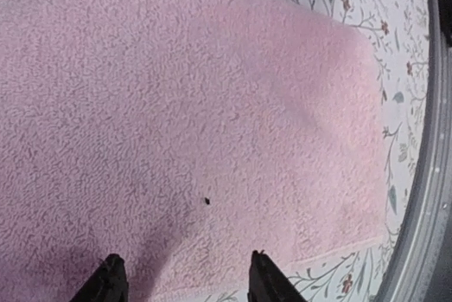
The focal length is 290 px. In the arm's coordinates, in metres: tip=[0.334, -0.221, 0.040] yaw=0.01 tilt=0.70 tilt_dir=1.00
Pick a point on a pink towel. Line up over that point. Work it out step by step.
Pink towel: at (94, 99)
Going straight down, the gripper lands at: (166, 250)
Gap right in the image: about -0.029 m
Gap up in the image: about 0.059 m
Image right, in the arm's axes = (cos(yaw), sin(yaw)) = (cos(0.01), sin(0.01)) = (1.000, 0.010)
Image up, in the arm's axes = (-sin(yaw), cos(yaw)) = (-0.010, 1.000)
Move = gap right * image right + gap up * image up = -0.029 * (1.000, 0.010) + 0.059 * (-0.010, 1.000) = (-0.030, 0.059) m
Target = tip + move = (0.334, -0.221) + (-0.030, 0.059) = (0.304, -0.162) m
Length of the move = sqrt((-0.030)^2 + 0.059^2) = 0.066 m
Lined up already (within 0.02 m)? 0.066 >= 0.02, so no
